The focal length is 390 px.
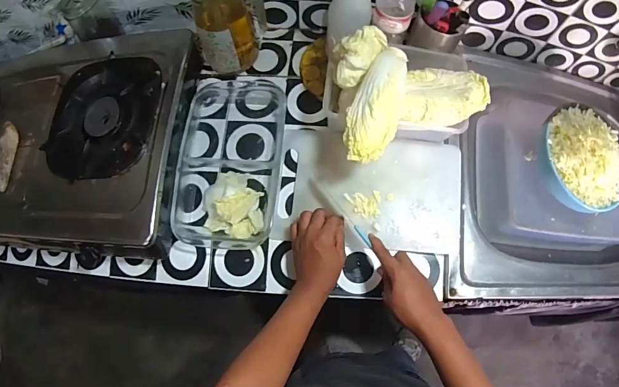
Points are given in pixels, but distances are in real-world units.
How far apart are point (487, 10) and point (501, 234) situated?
0.425 meters

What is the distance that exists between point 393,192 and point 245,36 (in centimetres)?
38.8

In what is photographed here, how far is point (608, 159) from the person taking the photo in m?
0.517

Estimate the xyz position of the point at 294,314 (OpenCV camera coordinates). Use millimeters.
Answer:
(-23, 161, 504)

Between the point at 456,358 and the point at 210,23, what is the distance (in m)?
0.661

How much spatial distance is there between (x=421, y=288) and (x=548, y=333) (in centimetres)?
133.1

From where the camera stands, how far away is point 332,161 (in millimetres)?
684

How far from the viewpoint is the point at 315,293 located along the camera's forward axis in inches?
21.37

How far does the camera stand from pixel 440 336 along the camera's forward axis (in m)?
0.458

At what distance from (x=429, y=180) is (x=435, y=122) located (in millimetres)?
111

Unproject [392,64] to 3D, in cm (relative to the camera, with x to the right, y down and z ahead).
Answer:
(12.2, -20.1, 56.7)

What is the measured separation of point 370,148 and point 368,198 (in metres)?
0.130

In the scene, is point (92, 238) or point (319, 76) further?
point (319, 76)

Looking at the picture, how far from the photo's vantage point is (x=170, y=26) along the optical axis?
73.0 cm

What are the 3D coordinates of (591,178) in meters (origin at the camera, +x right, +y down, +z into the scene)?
(0.465, -0.038, 0.521)

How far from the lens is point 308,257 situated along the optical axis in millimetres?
571

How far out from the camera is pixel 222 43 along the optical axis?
0.621 meters

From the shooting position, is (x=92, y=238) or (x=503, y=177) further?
(x=503, y=177)

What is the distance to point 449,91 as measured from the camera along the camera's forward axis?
56.0 cm

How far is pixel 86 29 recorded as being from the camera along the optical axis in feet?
2.077

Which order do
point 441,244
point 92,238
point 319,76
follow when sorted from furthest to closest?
point 319,76, point 441,244, point 92,238

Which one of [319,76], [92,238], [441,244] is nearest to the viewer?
[92,238]
